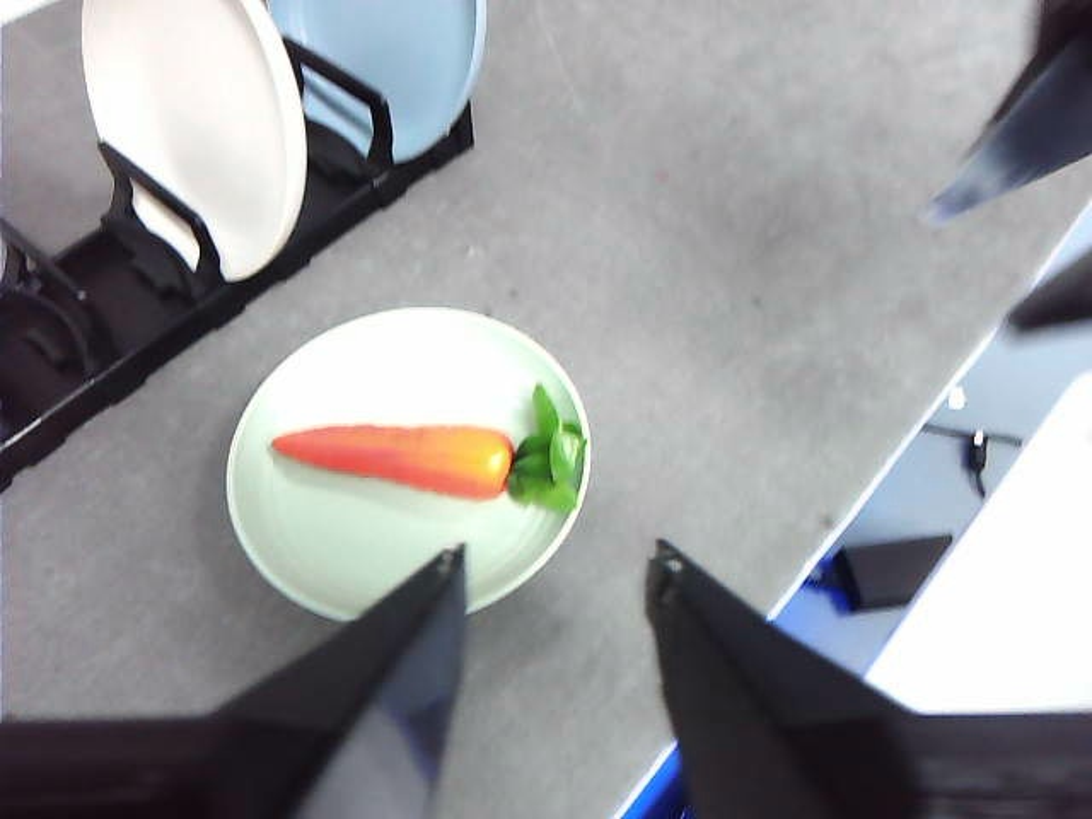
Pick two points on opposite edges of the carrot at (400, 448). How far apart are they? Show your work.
Actual size ≈ 12.0 cm
Edges: (303, 431), (509, 469)
Size in the image = √((509 - 303)² + (469 - 431)²) = 209 px
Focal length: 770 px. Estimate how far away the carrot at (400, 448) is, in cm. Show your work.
Depth = focal length · actual size / size in the image = 770 · 12.0 / 209 = 44.2 cm
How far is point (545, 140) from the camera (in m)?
0.59
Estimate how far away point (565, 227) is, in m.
0.55
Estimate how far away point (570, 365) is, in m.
0.49
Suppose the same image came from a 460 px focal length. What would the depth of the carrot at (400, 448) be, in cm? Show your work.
Depth = focal length · actual size / size in the image = 460 · 12.0 / 209 = 26.4 cm
